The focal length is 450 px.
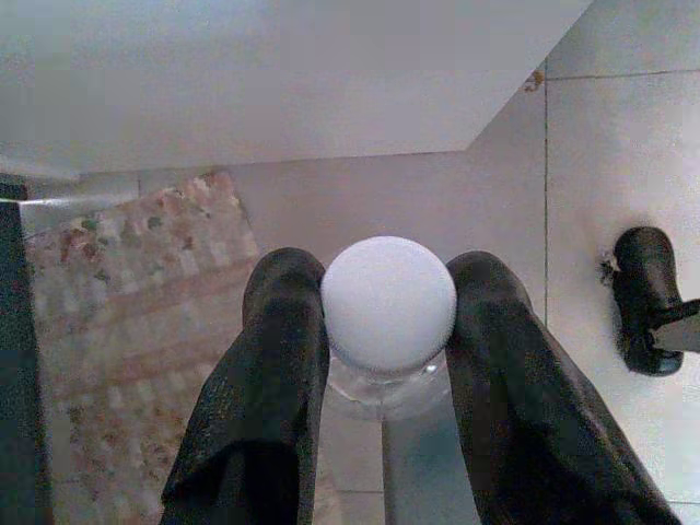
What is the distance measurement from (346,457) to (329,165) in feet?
1.399

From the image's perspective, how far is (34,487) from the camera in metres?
0.681

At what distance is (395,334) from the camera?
3.23 inches

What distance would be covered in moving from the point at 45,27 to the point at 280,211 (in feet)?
1.417

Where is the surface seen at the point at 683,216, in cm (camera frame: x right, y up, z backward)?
(43.3, 6.1, -58.5)

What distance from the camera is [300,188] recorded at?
2.067 feet

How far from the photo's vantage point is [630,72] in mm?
578

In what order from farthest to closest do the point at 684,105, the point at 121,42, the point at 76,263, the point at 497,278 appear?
the point at 76,263
the point at 684,105
the point at 121,42
the point at 497,278

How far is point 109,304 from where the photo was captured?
67.1cm

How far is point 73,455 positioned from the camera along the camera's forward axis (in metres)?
0.700

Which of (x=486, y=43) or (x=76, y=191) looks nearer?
(x=486, y=43)

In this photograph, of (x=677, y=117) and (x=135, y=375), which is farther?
(x=135, y=375)

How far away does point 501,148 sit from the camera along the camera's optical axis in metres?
0.597

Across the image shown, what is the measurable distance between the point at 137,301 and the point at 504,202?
550 mm

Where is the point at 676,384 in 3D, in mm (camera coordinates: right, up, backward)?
(435, -165, -600)

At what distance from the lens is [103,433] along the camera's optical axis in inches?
27.27

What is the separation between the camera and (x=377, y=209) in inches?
24.36

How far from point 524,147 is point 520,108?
5.1 cm

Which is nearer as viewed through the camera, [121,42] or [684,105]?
[121,42]

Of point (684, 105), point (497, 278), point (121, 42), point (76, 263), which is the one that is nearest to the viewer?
point (497, 278)

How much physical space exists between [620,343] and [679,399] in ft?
0.356

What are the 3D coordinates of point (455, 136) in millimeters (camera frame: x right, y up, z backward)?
(113, 140, -496)

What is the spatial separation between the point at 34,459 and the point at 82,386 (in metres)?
0.131
